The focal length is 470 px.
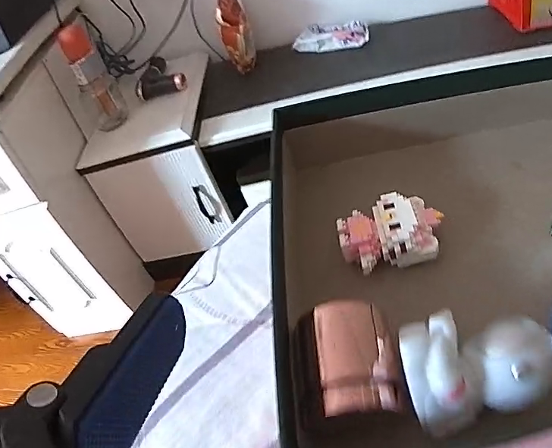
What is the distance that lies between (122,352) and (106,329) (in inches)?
48.69

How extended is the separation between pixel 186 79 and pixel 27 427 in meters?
1.134

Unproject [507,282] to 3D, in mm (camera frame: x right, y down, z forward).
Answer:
(126, 35, 235)

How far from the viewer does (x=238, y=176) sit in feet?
3.511

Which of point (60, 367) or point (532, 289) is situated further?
point (60, 367)

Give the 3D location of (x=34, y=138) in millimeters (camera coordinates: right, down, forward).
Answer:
(-508, -157, 866)

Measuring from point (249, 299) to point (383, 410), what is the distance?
124mm

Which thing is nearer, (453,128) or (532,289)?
(532,289)

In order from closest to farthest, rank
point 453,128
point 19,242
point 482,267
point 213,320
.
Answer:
point 482,267 → point 213,320 → point 453,128 → point 19,242

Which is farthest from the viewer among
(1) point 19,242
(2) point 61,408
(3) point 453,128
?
(1) point 19,242

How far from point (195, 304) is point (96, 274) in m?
0.837

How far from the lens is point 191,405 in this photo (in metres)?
0.245

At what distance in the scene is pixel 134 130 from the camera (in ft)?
3.392

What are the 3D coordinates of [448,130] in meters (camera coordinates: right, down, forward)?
(0.125, -0.068, 0.318)

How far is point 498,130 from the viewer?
0.316m

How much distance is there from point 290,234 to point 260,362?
7.4cm

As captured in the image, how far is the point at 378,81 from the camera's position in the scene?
96.0 centimetres

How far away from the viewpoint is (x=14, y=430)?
0.218ft

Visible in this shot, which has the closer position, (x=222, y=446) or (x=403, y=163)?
(x=222, y=446)

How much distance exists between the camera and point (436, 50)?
3.265 ft

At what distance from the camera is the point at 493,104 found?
0.302 metres

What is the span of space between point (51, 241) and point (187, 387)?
835 millimetres

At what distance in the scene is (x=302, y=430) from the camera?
177 millimetres
